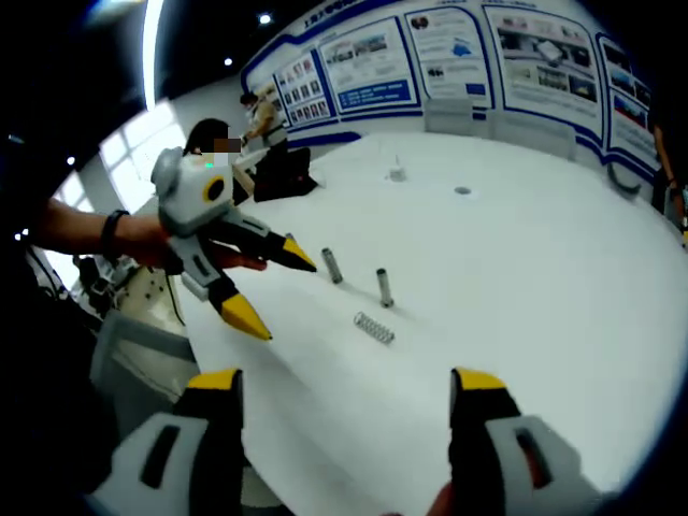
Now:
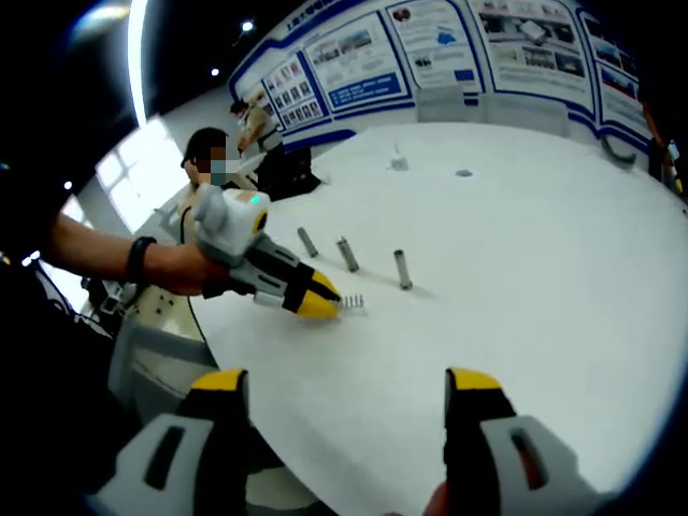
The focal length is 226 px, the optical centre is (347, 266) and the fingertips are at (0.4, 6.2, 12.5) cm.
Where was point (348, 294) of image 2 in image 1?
[331, 304]
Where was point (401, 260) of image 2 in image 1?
[383, 278]
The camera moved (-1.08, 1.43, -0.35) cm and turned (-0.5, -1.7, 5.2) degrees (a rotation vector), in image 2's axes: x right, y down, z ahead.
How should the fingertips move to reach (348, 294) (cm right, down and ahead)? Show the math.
Match in image 1: (331, 304)
Lens distortion: too large to triangulate
Depth ≈ 30.4 cm
Right of the camera = (x - centre x) · depth / focal length = (348 - 347) · 30.4 / 226 = 0.1 cm
Down from the camera = (y - centre y) · depth / focal length = (294 - 266) · 30.4 / 226 = 3.8 cm
From the fingertips = (right, down, depth) - fingertips = (0.1, 3.8, 30.4) - (0.4, 6.2, 12.5) = (-0.3, -2.4, 17.9) cm
Would closing now pinch that exact spot? no
